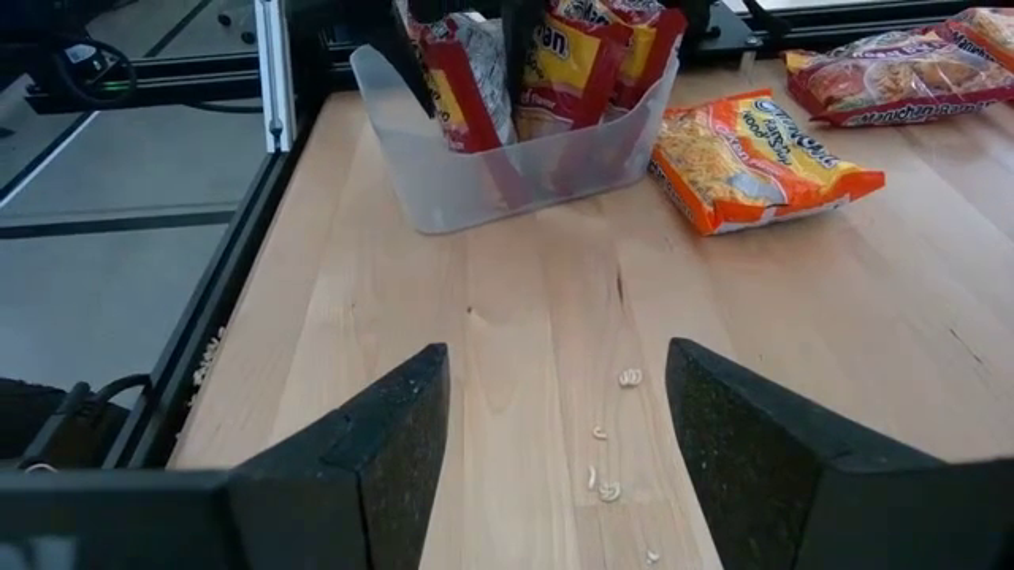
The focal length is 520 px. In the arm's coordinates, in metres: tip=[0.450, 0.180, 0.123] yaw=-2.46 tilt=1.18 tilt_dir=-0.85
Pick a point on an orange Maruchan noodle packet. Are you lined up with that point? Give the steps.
Orange Maruchan noodle packet: at (579, 49)
Spot straight below the gripper: below the picture
Offset right in the picture ~ 0.030 m
Offset up in the picture ~ 0.255 m
Picture right, in the arm's axes = (cos(yaw), sin(yaw)) = (cos(-2.46), sin(-2.46)) = (-0.777, -0.630)
Picture up, in the arm's axes = (-sin(yaw), cos(yaw)) = (0.630, -0.777)
Move = offset right * picture right + offset up * picture up = 0.030 * (-0.777, -0.630) + 0.255 * (0.630, -0.777) = (0.137, -0.217) m
New position = tip + move = (0.450, 0.180) + (0.137, -0.217) = (0.587, -0.037) m
Length of the move = sqrt(0.137**2 + (-0.217)**2) = 0.257 m
Lined up (within 0.02 m)? 0.257 >= 0.02, so no
